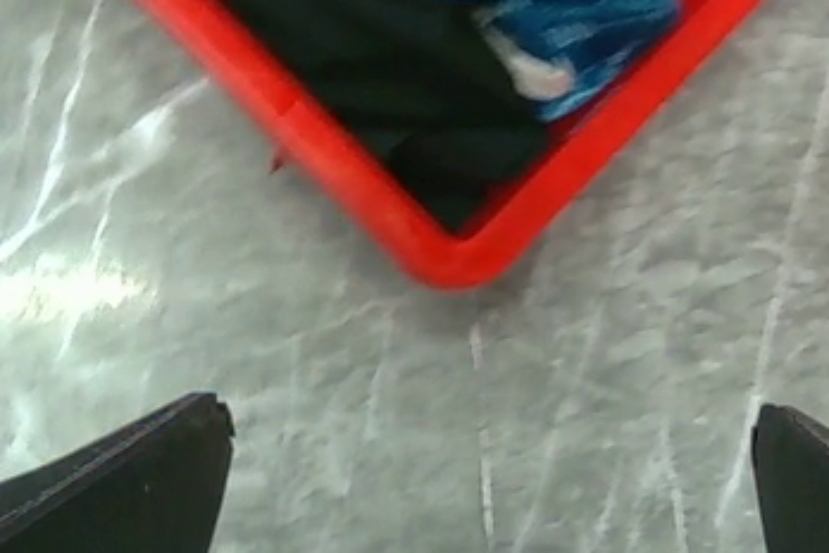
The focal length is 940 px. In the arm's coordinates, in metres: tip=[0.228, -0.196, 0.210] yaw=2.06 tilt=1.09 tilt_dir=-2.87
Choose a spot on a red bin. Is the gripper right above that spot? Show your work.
Red bin: pixel (456, 249)
Going straight down, the gripper lands at: (306, 442)
Error right in the picture ≈ 0.028 m
Error up in the picture ≈ 0.055 m
Picture right, in the arm's axes = (cos(yaw), sin(yaw)) = (cos(2.06), sin(2.06)) = (-0.470, 0.883)
Picture up, in the arm's axes = (-sin(yaw), cos(yaw)) = (-0.883, -0.470)
Move = error right · picture right + error up · picture up = 0.028 · (-0.470, 0.883) + 0.055 · (-0.883, -0.470) = (-0.062, -0.001) m
Target = tip + move = (0.228, -0.196) + (-0.062, -0.001) = (0.166, -0.197) m
Distance to move = √((-0.062)² + (-0.001)²) = 0.062 m
Lined up (within 0.02 m)? 0.062 ≥ 0.02, so no
